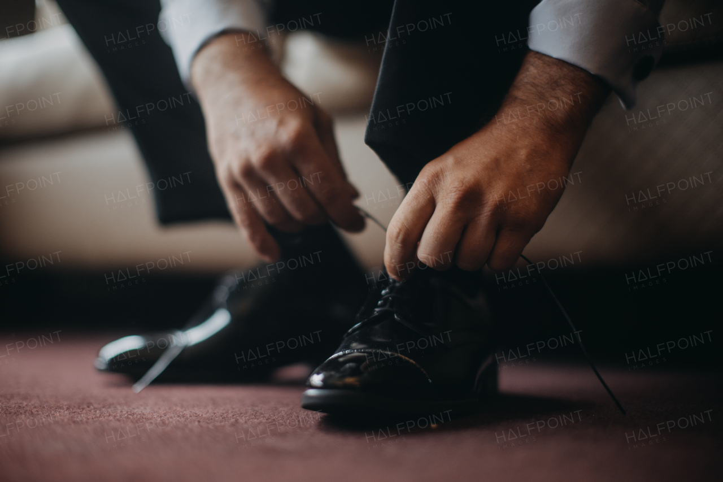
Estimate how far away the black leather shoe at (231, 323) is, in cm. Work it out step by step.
Edge pixels: (117, 373), (331, 226)
Physical span parallel to the image plane ≈ 34.8 cm
Apparent span = √((331 - 117)² + (373 - 226)²) = 260 px
Focal length ≈ 400 px
Depth = focal length × physical span / apparent span = 400 × 34.8 / 260 = 53.5 cm
